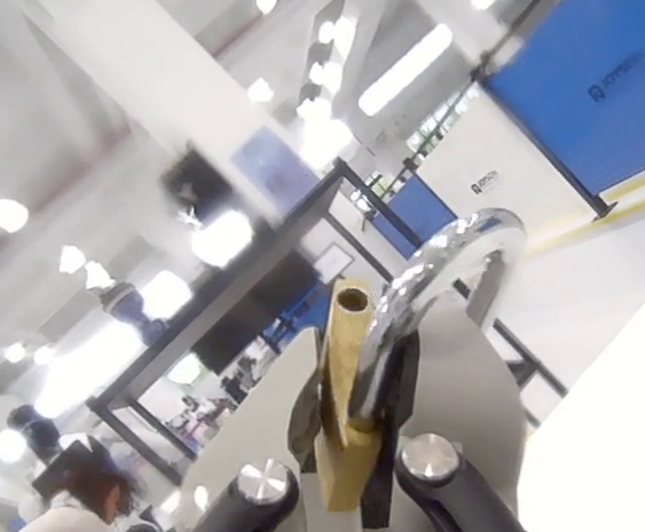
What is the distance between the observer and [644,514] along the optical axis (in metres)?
0.374

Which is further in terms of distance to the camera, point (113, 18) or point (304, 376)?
point (113, 18)

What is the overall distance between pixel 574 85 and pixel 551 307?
116.6 cm

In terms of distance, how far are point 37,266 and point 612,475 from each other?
4663 millimetres

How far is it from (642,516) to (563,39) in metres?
2.857

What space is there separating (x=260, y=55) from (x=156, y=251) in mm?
1920

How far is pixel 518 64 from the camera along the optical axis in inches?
120.87

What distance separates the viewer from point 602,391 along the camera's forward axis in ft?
1.847

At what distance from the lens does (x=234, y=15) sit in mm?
4176

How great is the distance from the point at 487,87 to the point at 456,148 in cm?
52.3

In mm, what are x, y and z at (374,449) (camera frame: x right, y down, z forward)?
(11, 38, 111)

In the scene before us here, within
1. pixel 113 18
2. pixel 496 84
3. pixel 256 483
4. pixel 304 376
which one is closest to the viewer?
pixel 256 483

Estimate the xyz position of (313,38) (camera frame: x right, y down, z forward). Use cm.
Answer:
(-6.4, -194.2, 501.7)

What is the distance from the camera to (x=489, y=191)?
12.732ft

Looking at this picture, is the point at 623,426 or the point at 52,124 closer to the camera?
the point at 623,426

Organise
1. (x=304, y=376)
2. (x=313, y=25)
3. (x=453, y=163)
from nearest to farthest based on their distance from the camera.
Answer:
1. (x=304, y=376)
2. (x=453, y=163)
3. (x=313, y=25)

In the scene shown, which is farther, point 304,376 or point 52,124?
point 52,124

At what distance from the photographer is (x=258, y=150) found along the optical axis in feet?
10.009

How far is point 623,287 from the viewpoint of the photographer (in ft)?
7.633

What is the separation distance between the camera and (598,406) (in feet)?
1.785

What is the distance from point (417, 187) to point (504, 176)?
80.7 cm

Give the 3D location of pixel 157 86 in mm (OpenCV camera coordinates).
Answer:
(-798, -869, 2885)

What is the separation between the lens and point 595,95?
2826 mm
